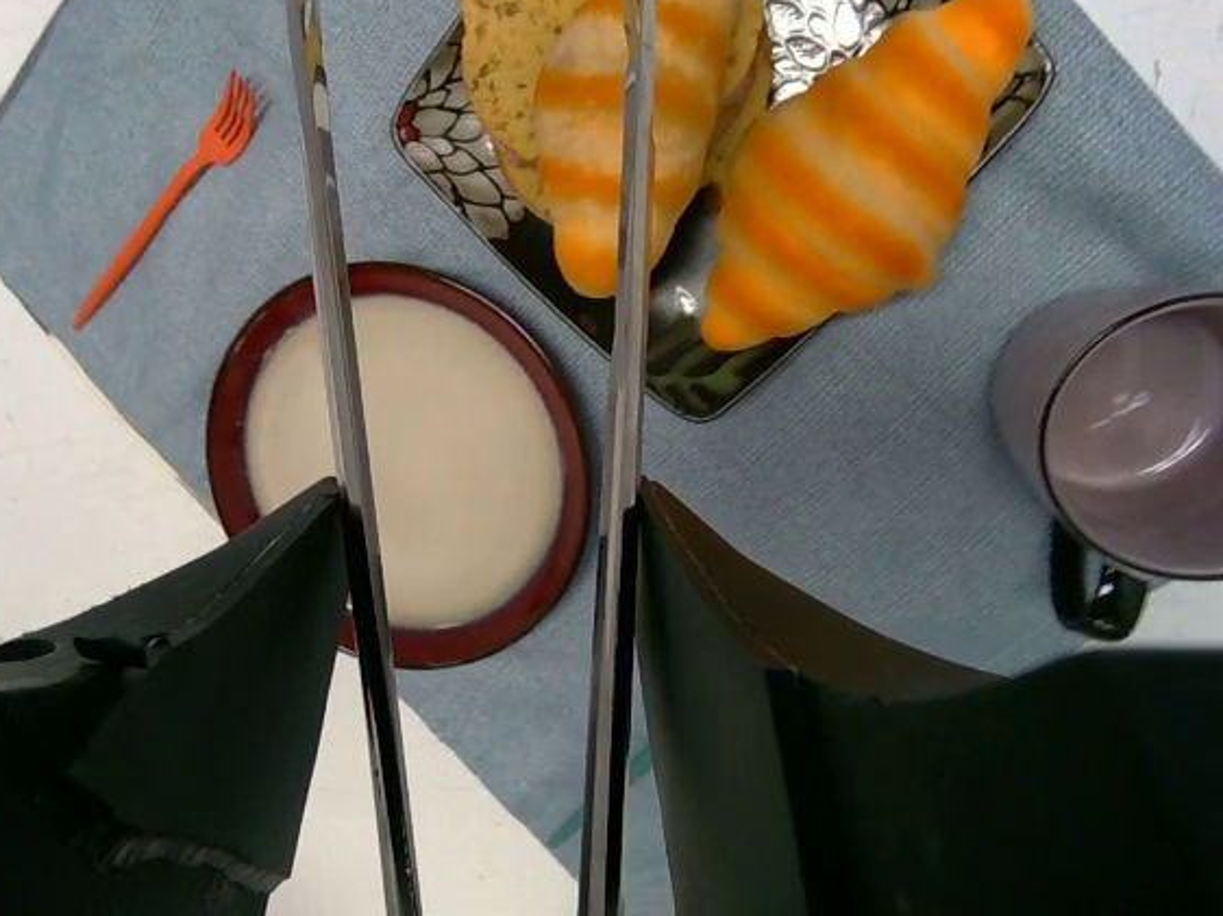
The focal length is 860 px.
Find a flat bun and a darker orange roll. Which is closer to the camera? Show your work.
Flat bun: at (508, 3), depth: about 31.4 cm
Darker orange roll: at (851, 157), depth: about 27.9 cm
Compare the depths: 27.9 < 31.4
Closer to the camera: darker orange roll
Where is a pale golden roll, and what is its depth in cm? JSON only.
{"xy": [582, 112], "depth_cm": 28.0}
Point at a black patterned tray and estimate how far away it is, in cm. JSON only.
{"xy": [701, 384], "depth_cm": 36.0}
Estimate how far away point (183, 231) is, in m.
0.437
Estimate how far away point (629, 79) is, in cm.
27.0
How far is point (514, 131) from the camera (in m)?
0.322
